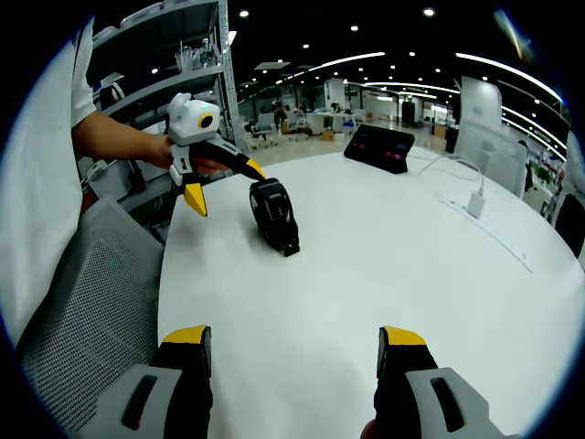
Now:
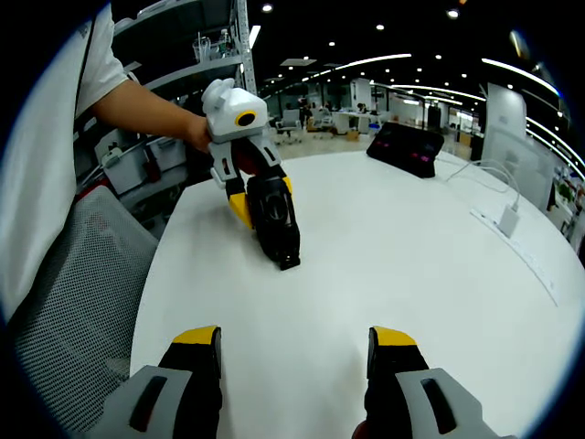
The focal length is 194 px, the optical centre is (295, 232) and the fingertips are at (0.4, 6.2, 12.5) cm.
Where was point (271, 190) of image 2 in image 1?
[273, 193]
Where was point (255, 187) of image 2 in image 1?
[258, 190]
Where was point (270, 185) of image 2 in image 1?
[271, 188]
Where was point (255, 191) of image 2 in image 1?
[257, 192]
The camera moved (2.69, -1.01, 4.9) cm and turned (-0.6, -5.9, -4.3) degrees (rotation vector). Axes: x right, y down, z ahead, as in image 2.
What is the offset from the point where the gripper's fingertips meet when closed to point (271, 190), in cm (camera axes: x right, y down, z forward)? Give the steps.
Same point in image 1: (273, 193)
Lens distortion: small
With the camera's turn undone = (273, 193) rotated by (0.6, 5.9, 4.3) degrees = (296, 190)
Disparity in x = 296 - 271 = 25 px
Pixels from centre = 296 - 295 = 1 px
Depth = (focal length × move right - pixels from centre × move ahead) / disparity = (194 × 2.69 - 1 × 4.9) / 25 = (521.86 - 4.9) / 25 = 516.96 / 25 = 20.7 cm
Right of the camera = (x - centre x) × depth / focal length = (271 - 295) × 20.7 / 194 = -2.6 cm
Down from the camera = (y - centre y) × depth / focal length = (190 - 232) × 20.7 / 194 = -4.5 cm
From the fingertips = (right, down, depth) - fingertips = (-2.6, -4.5, 20.7) - (0.4, 6.2, 12.5) = (-3.0, -10.7, 8.2) cm
Between the fingers? no
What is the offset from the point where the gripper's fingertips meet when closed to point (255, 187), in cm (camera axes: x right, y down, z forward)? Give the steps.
Same point in image 1: (258, 190)
Lens distortion: small
With the camera's turn undone = (258, 190) rotated by (0.6, 5.9, 4.3) degrees = (282, 187)
Disparity in x = 282 - 255 = 27 px
Pixels from centre = 282 - 295 = -13 px
Depth = (focal length × move right - pixels from centre × move ahead) / disparity = (194 × 2.69 - (-13) × 4.9) / 27 = (521.86 - (-63.7)) / 27 = 585.56 / 27 = 21.7 cm
Right of the camera ≈ -4.6 cm
Down from the camera ≈ -5.2 cm
From the fingertips = (right, down, depth) - fingertips = (-4.6, -5.2, 21.7) - (0.4, 6.2, 12.5) = (-5.0, -11.4, 9.2) cm
Between the fingers? no
